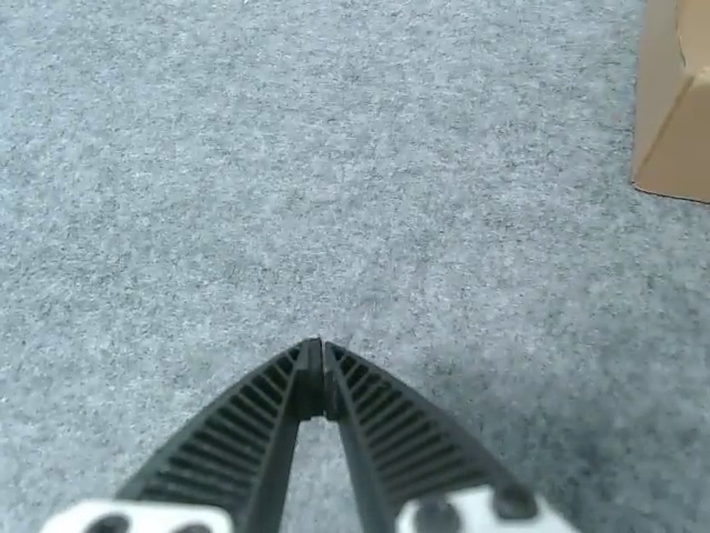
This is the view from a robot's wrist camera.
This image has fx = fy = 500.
Find the distance between the spot at 251,141 and the camera. [cm]
about 28.5 centimeters

Need depth of the spot at 38,38 from the camera. [cm]
about 35.8 centimeters

Find the depth of the spot at 373,339. [cm]
about 21.6 centimeters

